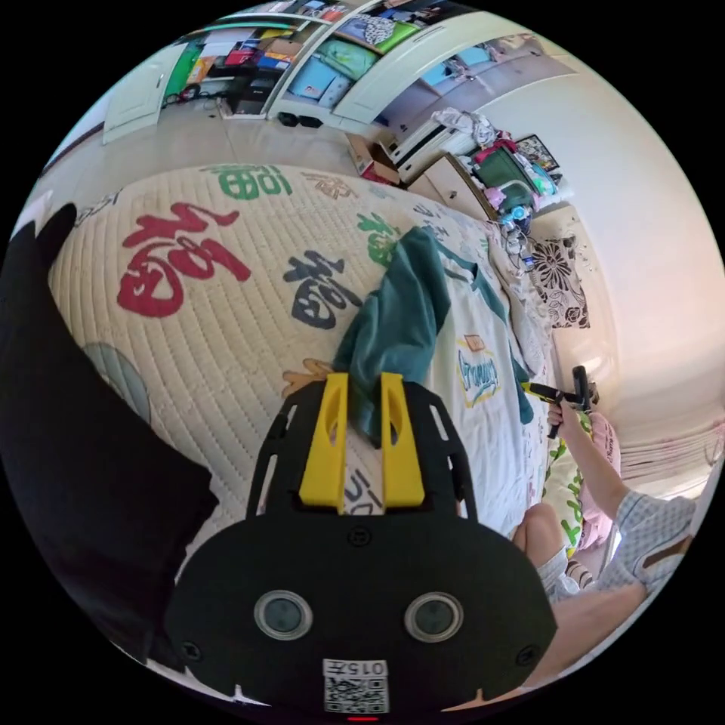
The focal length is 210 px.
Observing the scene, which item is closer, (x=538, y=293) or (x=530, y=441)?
(x=530, y=441)

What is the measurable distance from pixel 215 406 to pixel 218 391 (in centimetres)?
1.2

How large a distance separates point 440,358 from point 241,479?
0.893 feet

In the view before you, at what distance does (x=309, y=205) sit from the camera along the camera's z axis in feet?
0.728

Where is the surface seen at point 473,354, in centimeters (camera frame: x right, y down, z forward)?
(19.6, -2.6, 36.1)

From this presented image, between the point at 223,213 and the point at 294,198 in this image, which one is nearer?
the point at 223,213

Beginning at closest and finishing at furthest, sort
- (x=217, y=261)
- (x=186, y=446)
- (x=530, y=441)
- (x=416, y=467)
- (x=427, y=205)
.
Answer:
(x=416, y=467), (x=186, y=446), (x=217, y=261), (x=427, y=205), (x=530, y=441)

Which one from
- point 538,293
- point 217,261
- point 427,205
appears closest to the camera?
point 217,261

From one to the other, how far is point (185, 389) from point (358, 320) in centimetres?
16.4

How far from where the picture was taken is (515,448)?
1.477 ft

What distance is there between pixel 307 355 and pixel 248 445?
0.297 ft

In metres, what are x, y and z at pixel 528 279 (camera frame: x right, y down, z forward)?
(0.953, -0.523, 0.965)

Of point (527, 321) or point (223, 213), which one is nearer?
point (223, 213)

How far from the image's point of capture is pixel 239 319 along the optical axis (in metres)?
0.154

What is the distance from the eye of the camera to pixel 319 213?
0.229 metres

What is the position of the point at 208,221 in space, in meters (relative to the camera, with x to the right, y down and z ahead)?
(-0.157, -0.145, 0.142)

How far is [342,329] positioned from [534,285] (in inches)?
56.85

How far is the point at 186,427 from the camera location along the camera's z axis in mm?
115

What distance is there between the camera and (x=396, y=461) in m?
0.072

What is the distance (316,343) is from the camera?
0.192 m

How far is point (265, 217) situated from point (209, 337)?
0.492 feet

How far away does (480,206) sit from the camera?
0.960 metres

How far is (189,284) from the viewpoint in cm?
13.0
